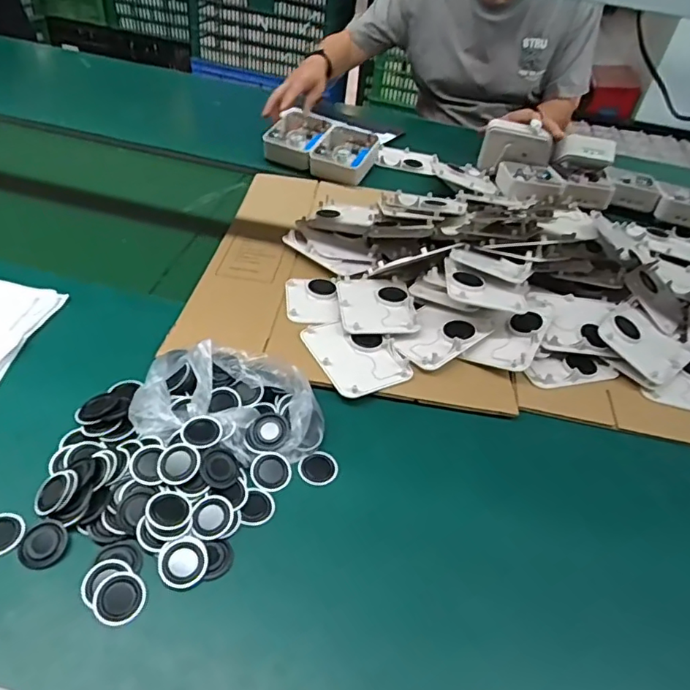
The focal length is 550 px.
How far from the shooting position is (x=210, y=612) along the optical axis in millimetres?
451

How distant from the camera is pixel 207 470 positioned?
20.20 inches

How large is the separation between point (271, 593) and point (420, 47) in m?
1.24

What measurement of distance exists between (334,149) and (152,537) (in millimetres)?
774

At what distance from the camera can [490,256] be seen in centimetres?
73.3

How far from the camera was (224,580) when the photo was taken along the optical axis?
1.533ft

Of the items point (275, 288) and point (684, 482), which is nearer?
point (684, 482)

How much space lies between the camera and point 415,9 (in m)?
1.26

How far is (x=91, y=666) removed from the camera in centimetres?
41.6

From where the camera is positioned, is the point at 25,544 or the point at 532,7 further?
the point at 532,7

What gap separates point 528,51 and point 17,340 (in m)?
1.21

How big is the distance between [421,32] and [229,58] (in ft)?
4.96

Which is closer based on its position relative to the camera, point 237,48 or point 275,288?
point 275,288

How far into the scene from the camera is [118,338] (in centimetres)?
66.9

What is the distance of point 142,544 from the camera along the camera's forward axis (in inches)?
18.58

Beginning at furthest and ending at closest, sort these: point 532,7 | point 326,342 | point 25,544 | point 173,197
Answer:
point 532,7 > point 173,197 > point 326,342 > point 25,544

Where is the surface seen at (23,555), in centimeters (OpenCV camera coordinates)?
(-27.0, 17.7, 46.3)

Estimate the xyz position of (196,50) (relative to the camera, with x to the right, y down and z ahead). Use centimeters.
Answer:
(-68.4, -135.6, 253.3)

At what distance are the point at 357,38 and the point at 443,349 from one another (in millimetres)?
931

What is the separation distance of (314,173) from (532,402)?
1.960ft

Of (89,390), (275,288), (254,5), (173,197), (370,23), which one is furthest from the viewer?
(254,5)

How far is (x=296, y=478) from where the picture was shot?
1.788 ft

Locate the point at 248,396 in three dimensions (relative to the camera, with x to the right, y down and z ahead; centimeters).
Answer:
(-10.5, 5.6, 59.5)
